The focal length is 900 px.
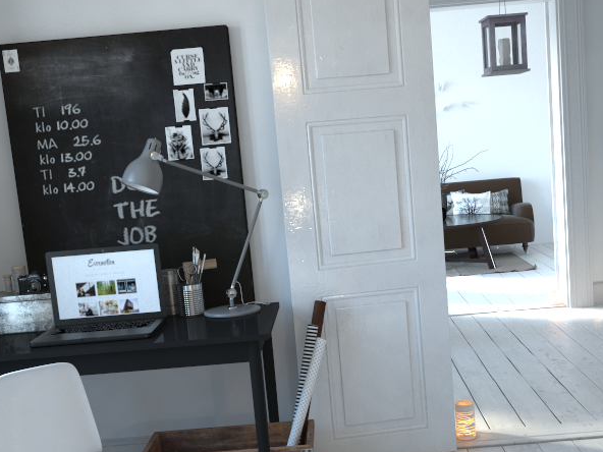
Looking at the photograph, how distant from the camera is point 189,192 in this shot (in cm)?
384

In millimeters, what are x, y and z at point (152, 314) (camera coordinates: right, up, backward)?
(-587, -348, -3556)

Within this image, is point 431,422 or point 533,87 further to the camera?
point 533,87

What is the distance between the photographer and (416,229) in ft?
12.4

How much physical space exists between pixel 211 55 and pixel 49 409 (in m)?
1.69

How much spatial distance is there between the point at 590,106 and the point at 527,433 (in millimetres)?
3485

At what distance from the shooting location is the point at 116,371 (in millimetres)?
3237

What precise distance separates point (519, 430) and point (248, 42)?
212 centimetres

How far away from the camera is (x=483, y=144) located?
35.4 ft

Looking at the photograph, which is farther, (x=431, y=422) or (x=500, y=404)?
(x=500, y=404)

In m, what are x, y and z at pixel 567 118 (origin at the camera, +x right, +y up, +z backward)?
(1.98, 0.80, -6.75)

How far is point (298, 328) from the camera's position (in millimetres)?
3757

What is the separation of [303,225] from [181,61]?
84 centimetres

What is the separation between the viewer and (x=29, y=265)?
12.8 ft

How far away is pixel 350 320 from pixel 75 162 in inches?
52.3

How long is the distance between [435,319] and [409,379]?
28cm

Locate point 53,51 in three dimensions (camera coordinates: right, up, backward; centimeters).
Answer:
(-102, 71, -381)

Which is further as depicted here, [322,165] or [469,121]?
[469,121]

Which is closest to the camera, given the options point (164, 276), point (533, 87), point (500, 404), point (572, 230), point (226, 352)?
point (226, 352)

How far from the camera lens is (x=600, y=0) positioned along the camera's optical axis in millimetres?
6722

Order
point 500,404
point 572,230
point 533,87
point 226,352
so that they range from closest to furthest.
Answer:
1. point 226,352
2. point 500,404
3. point 572,230
4. point 533,87

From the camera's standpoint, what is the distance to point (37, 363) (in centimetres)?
324

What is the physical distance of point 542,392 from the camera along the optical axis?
4.72 meters
